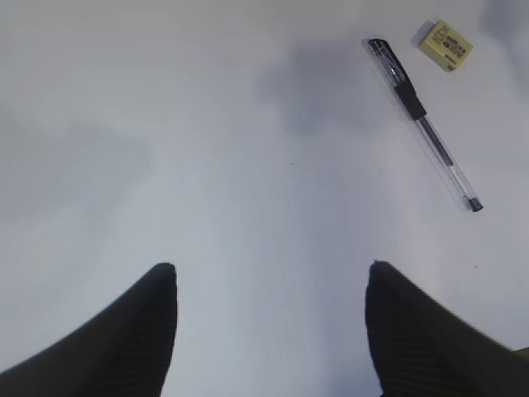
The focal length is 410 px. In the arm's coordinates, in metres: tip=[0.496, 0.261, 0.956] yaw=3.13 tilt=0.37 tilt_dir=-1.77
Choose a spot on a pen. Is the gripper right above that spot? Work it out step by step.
Pen: pixel (393, 72)
Where the gripper would land: (250, 226)
Gap right in the image ≈ 0.105 m
Gap up in the image ≈ 0.115 m
Image right, in the arm's axes = (cos(yaw), sin(yaw)) = (cos(3.13), sin(3.13)) = (-1.000, 0.012)
Image up, in the arm's axes = (-sin(yaw), cos(yaw)) = (-0.012, -1.000)
Move = gap right × image right + gap up × image up = 0.105 × (-1.000, 0.012) + 0.115 × (-0.012, -1.000) = (-0.106, -0.114) m
Goal = tip + move = (0.496, 0.261) + (-0.106, -0.114) = (0.390, 0.147) m
Distance to move = √((-0.106)² + (-0.114)²) = 0.156 m
Lined up (within 0.02 m)? 0.156 ≥ 0.02, so no
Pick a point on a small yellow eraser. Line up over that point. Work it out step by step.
Small yellow eraser: pixel (445, 45)
Where the gripper would land: (250, 226)
Gap right in the image ≈ 0.140 m
Gap up in the image ≈ 0.134 m
Image right, in the arm's axes = (cos(yaw), sin(yaw)) = (cos(3.13), sin(3.13)) = (-1.000, 0.012)
Image up, in the arm's axes = (-sin(yaw), cos(yaw)) = (-0.012, -1.000)
Move = gap right × image right + gap up × image up = 0.140 × (-1.000, 0.012) + 0.134 × (-0.012, -1.000) = (-0.142, -0.132) m
Goal = tip + move = (0.496, 0.261) + (-0.142, -0.132) = (0.354, 0.129) m
Distance to move = √((-0.142)² + (-0.132)²) = 0.194 m
Already lined up (within 0.02 m)? 0.194 ≥ 0.02, so no
